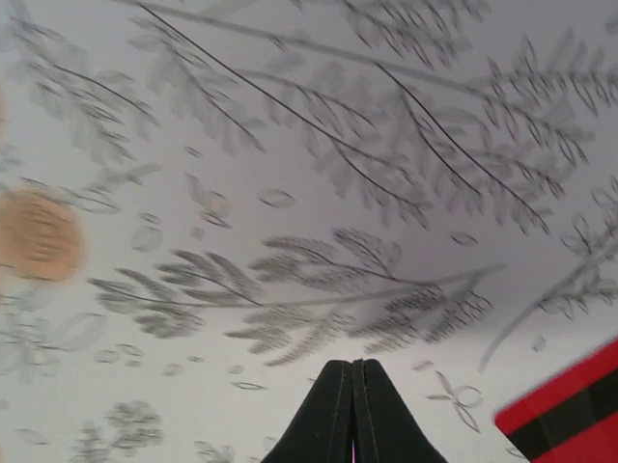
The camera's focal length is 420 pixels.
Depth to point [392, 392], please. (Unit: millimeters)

73 millimeters

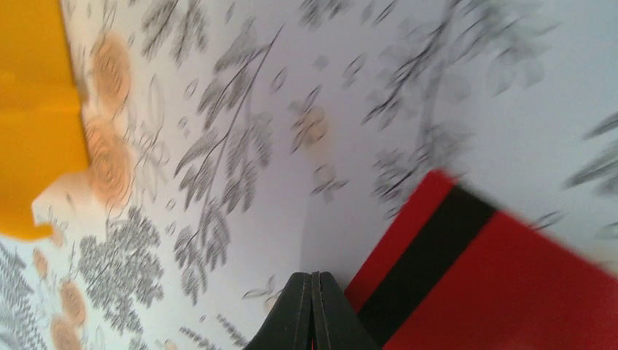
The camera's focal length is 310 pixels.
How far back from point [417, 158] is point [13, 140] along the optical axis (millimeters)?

41 millimeters

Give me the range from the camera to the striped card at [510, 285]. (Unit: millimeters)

71 millimeters

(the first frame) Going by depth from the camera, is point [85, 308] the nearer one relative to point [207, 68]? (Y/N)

N

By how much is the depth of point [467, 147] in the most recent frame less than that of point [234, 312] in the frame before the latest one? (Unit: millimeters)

46 millimeters

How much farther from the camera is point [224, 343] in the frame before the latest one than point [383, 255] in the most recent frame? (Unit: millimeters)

35 millimeters

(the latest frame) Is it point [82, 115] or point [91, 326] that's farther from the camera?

point [91, 326]

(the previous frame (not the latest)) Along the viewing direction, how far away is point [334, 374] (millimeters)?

83 millimeters

